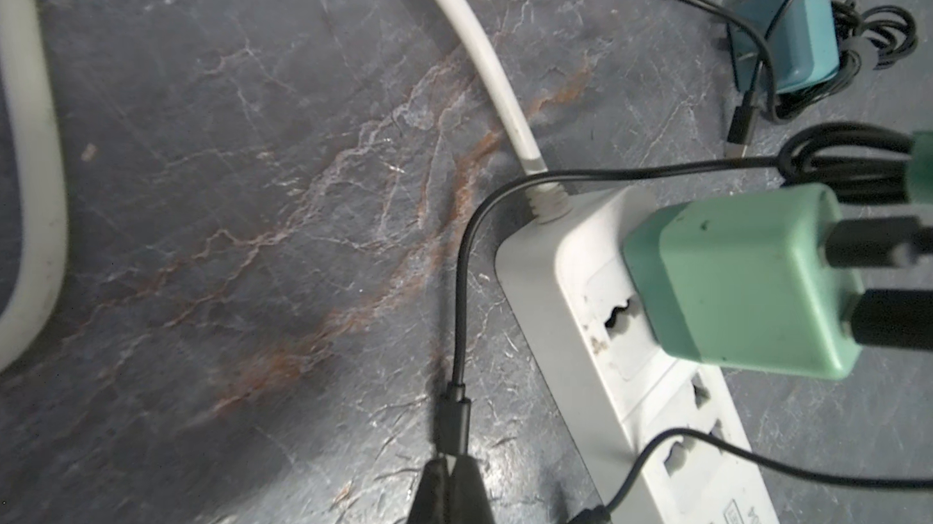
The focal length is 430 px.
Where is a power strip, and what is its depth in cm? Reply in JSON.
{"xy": [695, 521], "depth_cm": 14.2}
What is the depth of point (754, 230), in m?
0.099
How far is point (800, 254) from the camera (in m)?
0.093
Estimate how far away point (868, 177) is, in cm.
10.7
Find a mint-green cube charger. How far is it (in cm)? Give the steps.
Pixel: (746, 302)
Opposite edges: (731, 196), (757, 369)
Size in the image = √((757 - 731)² + (369 - 196)²) = 175 px
Actual size ≈ 4.3 cm
Depth = focal length · actual size / size in the image = 430 · 4.3 / 175 = 10.6 cm
